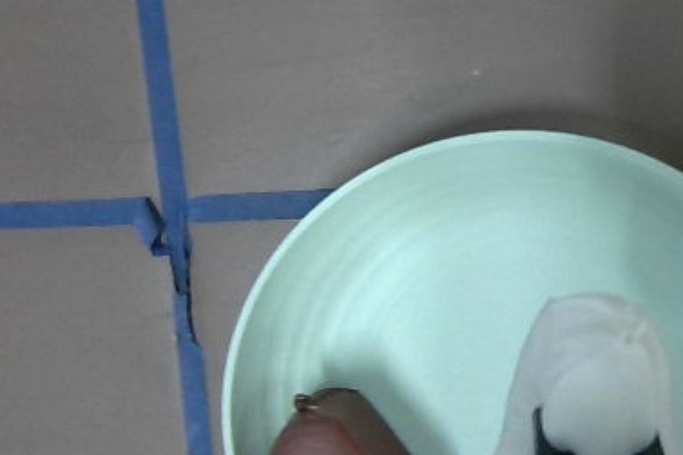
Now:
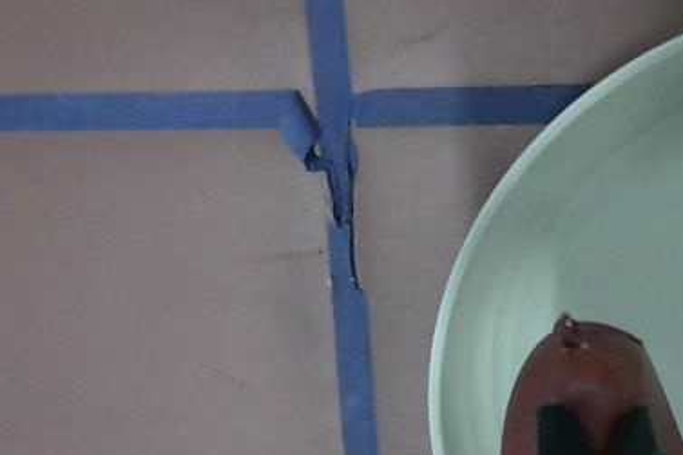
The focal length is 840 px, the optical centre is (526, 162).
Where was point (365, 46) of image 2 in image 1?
[194, 164]
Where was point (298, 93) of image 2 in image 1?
[148, 199]
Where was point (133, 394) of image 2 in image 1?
[36, 423]
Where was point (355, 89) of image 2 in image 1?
[189, 196]
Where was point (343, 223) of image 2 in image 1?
[182, 294]
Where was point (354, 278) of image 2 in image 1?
[192, 334]
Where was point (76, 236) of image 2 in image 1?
out of view
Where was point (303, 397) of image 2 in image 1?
[159, 426]
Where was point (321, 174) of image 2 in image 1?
[165, 258]
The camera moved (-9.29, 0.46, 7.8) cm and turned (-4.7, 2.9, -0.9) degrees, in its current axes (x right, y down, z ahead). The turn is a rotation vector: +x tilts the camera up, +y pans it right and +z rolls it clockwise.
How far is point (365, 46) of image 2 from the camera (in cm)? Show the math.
Match in image 1: (194, 164)
Lens distortion: small
Without the rotation = (194, 164) rotated by (4.7, -2.9, 0.9) degrees = (143, 89)
Disparity in x = 143 - 365 = -222 px
Pixels from centre = 143 - 526 = -383 px
Depth = (focal length * move right - pixels from centre * move ahead) / disparity = (840 * (-9.29) - (-383) * 7.8) / (-222) = (-7803.6 - (-2987.4)) / (-222) = -4816.2 / (-222) = 21.7 cm
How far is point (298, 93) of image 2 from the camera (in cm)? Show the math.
Match in image 1: (148, 199)
Lens distortion: small
Without the rotation = (148, 199) rotated by (4.7, -2.9, 0.9) degrees = (96, 124)
Disparity in x = 96 - 298 = -202 px
Pixels from centre = 96 - 526 = -430 px
Depth = (focal length * move right - pixels from centre * move ahead) / disparity = (840 * (-9.29) - (-430) * 7.8) / (-202) = (-7803.6 - (-3354)) / (-202) = -4449.6 / (-202) = 22.0 cm
